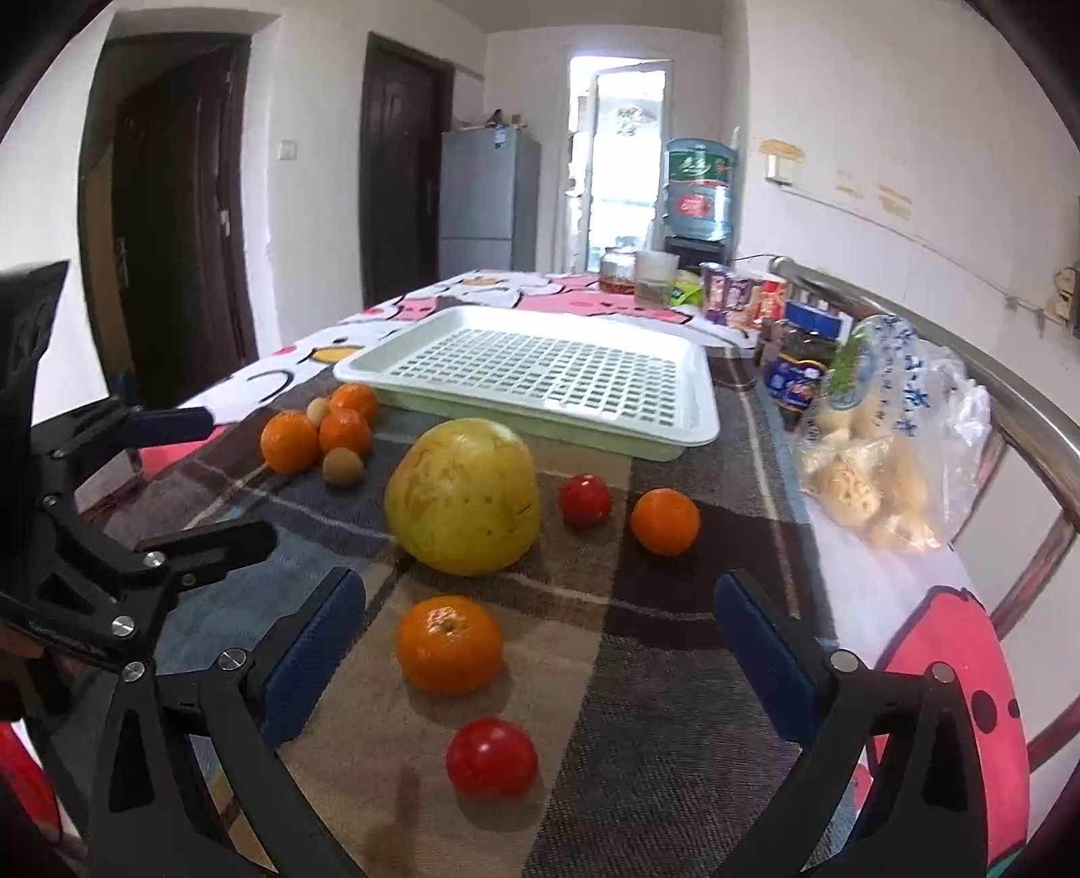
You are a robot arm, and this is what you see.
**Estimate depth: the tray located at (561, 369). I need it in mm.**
407 mm or so.

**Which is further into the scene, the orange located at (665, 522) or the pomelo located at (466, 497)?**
The farther one is the orange.

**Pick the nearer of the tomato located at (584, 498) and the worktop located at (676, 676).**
Looks like the worktop.

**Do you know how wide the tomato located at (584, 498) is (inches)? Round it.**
Somewhere near 1 in.

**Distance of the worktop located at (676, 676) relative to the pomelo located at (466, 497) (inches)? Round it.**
~5 in

